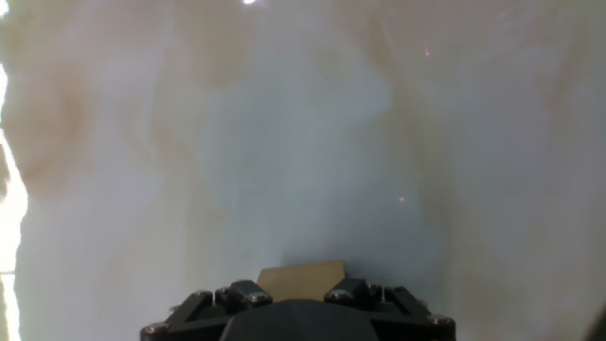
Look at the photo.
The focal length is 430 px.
Query: what depth is the surface at (460, 65) at
Answer in a sentence.
Result: The surface at (460, 65) sits about 29.2 centimetres away.
Query: Kindly provide the distance between the surface at (267, 140) and the surface at (105, 113). Tell me briefly.
Result: Approximately 11.6 centimetres.
Query: What's the depth of the surface at (159, 250) in this frame? Tell me briefly.
Result: Approximately 31.4 centimetres.
Query: Report the depth value at the surface at (159, 46). Answer in a sentence.
Result: The camera is 29.7 centimetres from the surface at (159, 46).
Query: Roughly how far is the surface at (86, 260) from the surface at (159, 250) in the actual scene? Answer in a sentence.
Result: It comes to 5.5 centimetres.
